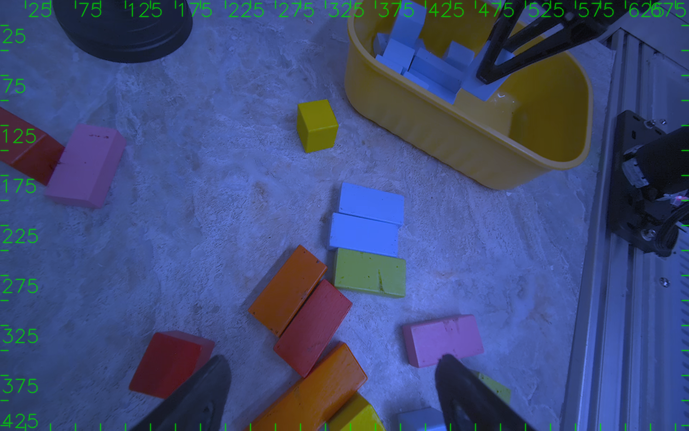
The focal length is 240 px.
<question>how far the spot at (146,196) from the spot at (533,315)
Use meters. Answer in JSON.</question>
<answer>{"result_m": 0.347}</answer>
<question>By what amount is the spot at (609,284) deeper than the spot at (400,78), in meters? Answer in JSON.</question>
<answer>{"result_m": 0.058}</answer>
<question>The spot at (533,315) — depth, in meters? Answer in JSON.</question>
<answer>{"result_m": 0.223}</answer>
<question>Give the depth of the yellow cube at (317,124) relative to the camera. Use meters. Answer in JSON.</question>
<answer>{"result_m": 0.205}</answer>
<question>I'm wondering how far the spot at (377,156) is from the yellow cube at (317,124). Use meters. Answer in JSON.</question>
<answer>{"result_m": 0.069}</answer>
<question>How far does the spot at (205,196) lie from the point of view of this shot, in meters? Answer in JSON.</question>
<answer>{"result_m": 0.198}</answer>
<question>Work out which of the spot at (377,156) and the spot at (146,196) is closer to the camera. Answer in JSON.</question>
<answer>{"result": "spot at (146,196)"}</answer>
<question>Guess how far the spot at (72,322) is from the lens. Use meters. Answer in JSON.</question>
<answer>{"result_m": 0.157}</answer>
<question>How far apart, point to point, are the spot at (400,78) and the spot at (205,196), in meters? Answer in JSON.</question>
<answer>{"result_m": 0.180}</answer>
